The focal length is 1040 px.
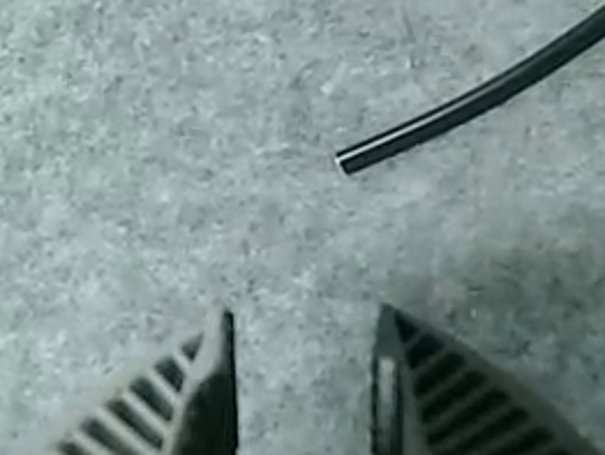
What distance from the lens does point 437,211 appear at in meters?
0.170

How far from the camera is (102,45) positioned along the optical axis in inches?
8.03

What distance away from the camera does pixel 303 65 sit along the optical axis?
18.7 centimetres

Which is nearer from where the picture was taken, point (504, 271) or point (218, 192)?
point (504, 271)

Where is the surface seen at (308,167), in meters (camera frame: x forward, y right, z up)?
(0.180, 0.001, 0.010)

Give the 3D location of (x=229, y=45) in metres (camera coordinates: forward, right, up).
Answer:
(0.194, -0.014, 0.034)

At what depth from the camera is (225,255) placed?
18.0cm

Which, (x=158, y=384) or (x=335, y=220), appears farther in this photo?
(x=335, y=220)

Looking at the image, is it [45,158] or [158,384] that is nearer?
[158,384]

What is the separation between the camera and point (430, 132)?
0.173m

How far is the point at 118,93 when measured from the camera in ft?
0.653

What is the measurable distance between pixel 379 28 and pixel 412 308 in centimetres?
5.2

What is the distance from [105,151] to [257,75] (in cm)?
3.2

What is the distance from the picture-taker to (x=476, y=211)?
0.167 metres

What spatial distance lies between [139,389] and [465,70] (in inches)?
3.38

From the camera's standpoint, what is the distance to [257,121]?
18.7cm

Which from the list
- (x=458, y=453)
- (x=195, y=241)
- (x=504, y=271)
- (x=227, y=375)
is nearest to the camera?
(x=458, y=453)

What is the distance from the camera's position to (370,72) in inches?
7.16

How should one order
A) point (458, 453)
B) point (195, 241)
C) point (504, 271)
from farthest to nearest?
point (195, 241) → point (504, 271) → point (458, 453)

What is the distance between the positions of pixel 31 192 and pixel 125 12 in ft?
0.130

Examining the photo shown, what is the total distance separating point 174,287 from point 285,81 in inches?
1.64

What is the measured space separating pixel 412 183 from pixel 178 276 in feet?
0.144

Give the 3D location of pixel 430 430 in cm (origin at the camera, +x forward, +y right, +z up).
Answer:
(10.9, 1.3, -2.1)
